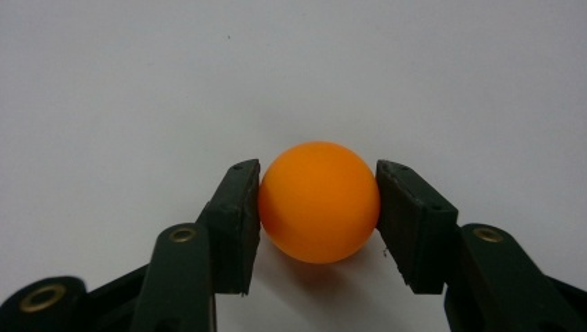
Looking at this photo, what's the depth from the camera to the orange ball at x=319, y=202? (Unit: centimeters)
About 7.6 cm from the camera.
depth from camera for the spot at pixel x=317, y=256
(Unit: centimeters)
The camera is 8.0 cm from the spot at pixel x=317, y=256.
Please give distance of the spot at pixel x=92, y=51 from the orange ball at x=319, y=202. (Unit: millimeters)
The distance is about 157 mm.
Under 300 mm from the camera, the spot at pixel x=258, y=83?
Yes
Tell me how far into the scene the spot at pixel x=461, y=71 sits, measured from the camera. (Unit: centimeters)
Around 16.2 cm.
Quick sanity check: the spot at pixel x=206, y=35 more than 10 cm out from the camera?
Yes
